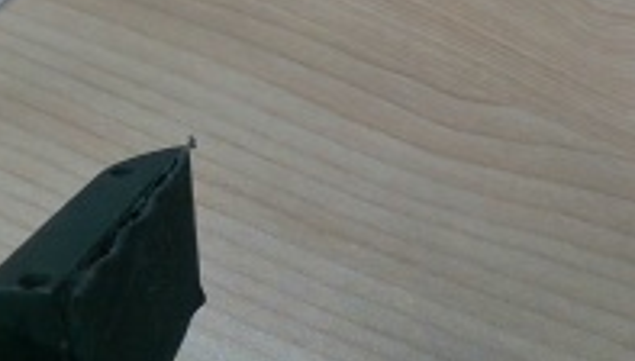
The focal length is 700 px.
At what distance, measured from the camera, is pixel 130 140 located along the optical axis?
0.17 m

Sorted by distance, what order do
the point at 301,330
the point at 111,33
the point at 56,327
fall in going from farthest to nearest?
the point at 111,33 → the point at 301,330 → the point at 56,327

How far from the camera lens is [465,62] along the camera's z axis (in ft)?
0.61

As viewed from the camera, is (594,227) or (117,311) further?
(594,227)

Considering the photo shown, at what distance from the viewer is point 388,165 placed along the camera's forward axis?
16.7 centimetres

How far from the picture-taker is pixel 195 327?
0.476 feet

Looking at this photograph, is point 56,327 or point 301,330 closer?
point 56,327

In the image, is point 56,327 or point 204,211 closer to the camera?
point 56,327

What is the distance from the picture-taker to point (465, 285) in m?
0.15

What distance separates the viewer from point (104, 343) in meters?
0.07

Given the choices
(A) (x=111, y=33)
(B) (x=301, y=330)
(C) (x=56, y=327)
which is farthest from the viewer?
(A) (x=111, y=33)

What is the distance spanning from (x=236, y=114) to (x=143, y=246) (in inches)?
3.62

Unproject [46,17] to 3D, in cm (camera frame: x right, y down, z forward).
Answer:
(-6.8, -4.1, 18.3)

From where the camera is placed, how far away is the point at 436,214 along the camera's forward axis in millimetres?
161

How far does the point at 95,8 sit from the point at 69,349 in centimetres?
13.7

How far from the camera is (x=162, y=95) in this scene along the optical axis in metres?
0.17

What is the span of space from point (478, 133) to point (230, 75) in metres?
0.06

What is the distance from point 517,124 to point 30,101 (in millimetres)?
118

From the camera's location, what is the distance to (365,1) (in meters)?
0.19

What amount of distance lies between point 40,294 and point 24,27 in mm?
133

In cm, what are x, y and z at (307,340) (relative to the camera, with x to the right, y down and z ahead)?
(-0.2, 3.2, 14.5)

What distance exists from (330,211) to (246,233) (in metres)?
0.02

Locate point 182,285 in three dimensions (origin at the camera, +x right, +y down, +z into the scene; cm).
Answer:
(-1.8, 1.4, 9.7)
